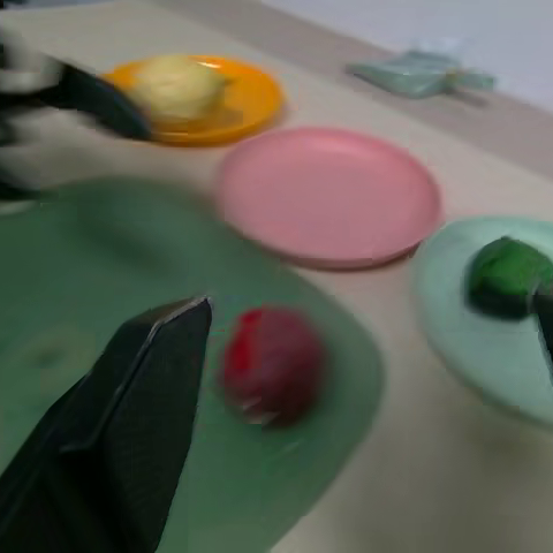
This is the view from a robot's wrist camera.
The physical width of the red ball at <274, 351> comes out to 4.9 centimetres.
The camera's distance to the red ball at <274, 351> comes out to 21.3 centimetres.
